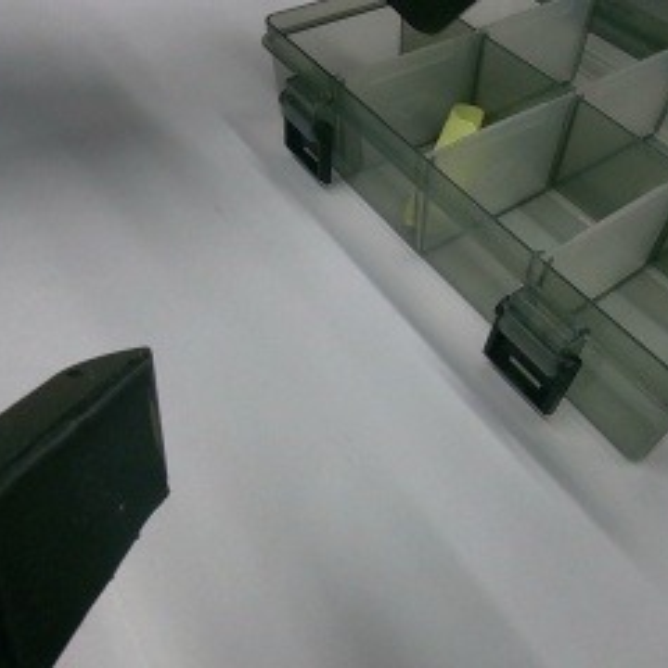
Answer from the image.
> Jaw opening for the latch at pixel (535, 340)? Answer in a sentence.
To fit around the latch at pixel (535, 340), the fingers should spread 2.6 cm.
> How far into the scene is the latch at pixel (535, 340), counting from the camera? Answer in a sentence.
In this image, the depth of the latch at pixel (535, 340) is roughly 15.7 cm.
